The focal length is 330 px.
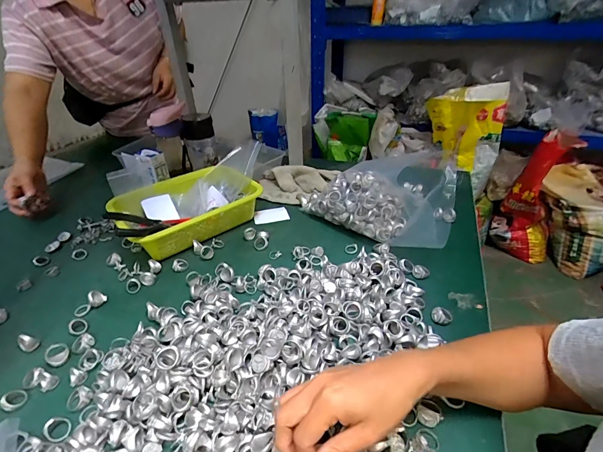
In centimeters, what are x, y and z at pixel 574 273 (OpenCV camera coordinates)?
(128.9, 22.4, 154.1)

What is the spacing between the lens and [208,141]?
761mm

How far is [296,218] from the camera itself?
708mm

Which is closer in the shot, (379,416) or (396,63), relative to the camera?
(379,416)

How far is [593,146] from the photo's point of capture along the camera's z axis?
1.485 m

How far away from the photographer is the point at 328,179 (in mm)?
827

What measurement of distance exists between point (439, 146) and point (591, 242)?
0.811 m

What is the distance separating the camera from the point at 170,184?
73.0cm

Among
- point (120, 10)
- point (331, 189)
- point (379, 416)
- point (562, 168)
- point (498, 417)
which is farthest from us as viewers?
point (562, 168)

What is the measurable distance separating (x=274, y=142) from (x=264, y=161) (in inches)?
65.80

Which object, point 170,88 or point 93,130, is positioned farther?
point 93,130

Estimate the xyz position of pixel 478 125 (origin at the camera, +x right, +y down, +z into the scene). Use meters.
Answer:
(0.782, -0.445, 1.444)

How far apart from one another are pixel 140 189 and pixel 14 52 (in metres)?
0.586

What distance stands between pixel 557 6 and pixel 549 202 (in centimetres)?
83.3

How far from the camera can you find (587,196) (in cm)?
151.5

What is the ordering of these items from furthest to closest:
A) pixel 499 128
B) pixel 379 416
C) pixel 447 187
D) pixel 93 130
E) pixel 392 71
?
1. pixel 93 130
2. pixel 392 71
3. pixel 499 128
4. pixel 447 187
5. pixel 379 416

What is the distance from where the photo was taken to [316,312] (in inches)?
17.85

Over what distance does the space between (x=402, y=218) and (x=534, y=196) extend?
3.956ft

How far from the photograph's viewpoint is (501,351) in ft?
1.095

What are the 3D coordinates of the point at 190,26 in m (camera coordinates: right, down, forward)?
(-0.748, -1.346, 2.193)

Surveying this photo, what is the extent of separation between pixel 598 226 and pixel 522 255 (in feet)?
1.055

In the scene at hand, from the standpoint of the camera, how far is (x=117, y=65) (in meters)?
1.021

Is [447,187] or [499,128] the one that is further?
[499,128]
